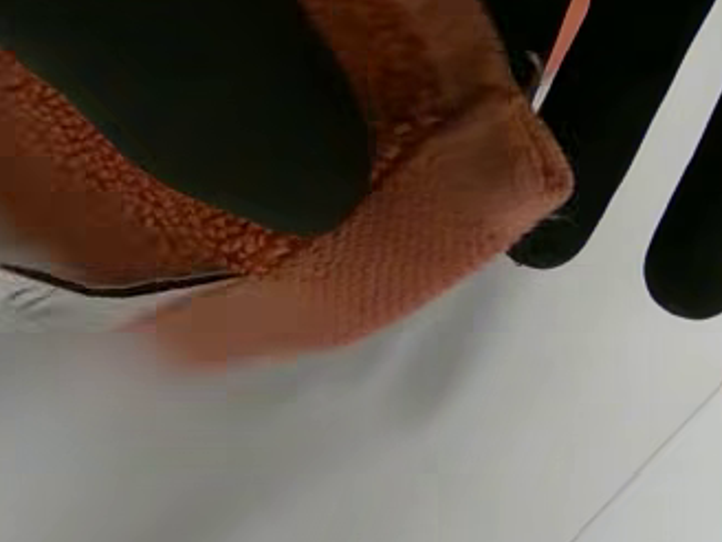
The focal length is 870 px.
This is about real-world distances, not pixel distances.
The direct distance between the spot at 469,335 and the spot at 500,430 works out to 25 millimetres.
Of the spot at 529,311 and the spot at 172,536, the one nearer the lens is the spot at 172,536.
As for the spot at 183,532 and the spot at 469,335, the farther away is the spot at 469,335.
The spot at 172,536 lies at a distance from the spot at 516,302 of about 102 millimetres.
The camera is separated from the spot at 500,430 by 217 millimetres.
